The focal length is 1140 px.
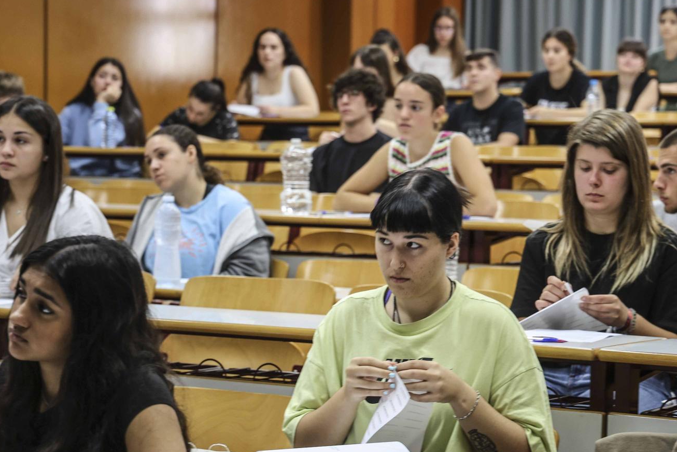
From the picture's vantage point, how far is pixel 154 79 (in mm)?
9613

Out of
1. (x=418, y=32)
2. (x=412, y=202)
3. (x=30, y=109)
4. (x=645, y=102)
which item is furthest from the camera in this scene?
(x=418, y=32)

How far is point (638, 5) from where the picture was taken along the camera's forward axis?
11910mm

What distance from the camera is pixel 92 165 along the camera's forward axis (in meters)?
7.21

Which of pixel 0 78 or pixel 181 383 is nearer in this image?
pixel 181 383

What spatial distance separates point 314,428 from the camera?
221 cm

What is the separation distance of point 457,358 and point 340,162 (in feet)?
11.6

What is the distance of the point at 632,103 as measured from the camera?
8360 mm

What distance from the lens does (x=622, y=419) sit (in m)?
2.61

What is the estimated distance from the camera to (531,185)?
6.74 meters

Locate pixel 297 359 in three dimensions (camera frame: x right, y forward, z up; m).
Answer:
(-0.12, 3.25, -0.38)

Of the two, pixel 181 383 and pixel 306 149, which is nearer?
pixel 181 383

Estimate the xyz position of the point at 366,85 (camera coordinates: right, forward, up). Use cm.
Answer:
(13, 550, 67)

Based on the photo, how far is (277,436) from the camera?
243 centimetres

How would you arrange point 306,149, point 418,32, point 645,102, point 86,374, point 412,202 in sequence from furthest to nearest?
point 418,32
point 645,102
point 306,149
point 412,202
point 86,374

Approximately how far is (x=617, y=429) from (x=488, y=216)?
2.17m

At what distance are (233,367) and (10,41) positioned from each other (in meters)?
5.67

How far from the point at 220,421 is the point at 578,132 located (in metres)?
1.22

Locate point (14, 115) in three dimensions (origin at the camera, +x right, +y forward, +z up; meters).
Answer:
(-1.00, 3.61, 0.34)

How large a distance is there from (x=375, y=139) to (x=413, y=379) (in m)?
3.69

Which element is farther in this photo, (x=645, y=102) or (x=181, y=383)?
(x=645, y=102)

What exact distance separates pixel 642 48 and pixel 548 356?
6.27 m

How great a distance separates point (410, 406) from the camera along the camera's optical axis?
2.16 meters
